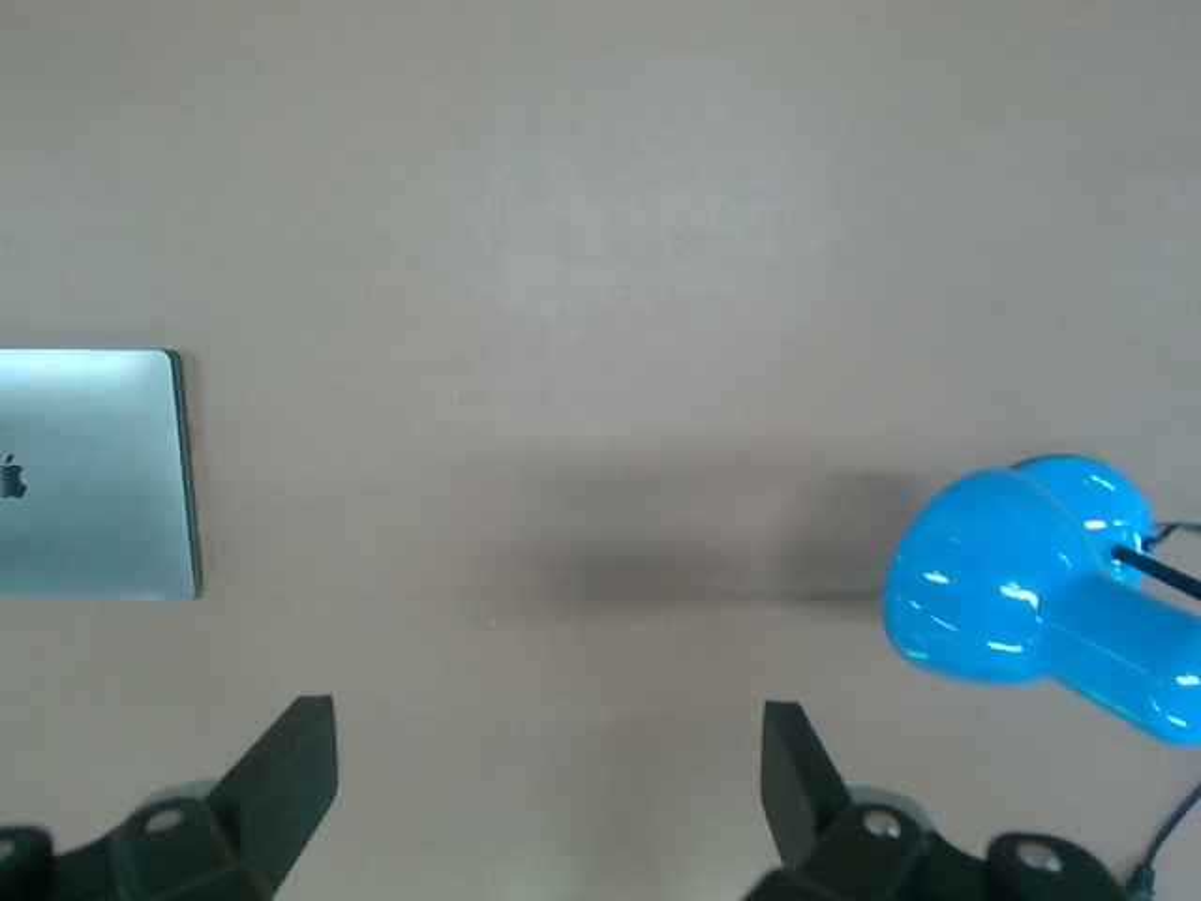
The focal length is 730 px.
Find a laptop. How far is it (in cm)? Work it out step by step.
Position in the image: (98, 517)
Edge pixels: (100, 350), (100, 595)
Size in pixels = 595 - 350 = 245 px
Actual size ≈ 21.0 cm
Distance from the camera = focal length × actual size / size in pixels = 730 × 21.0 / 245 = 62.6 cm
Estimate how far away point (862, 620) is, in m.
0.584
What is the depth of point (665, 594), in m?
0.591
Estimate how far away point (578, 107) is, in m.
0.531
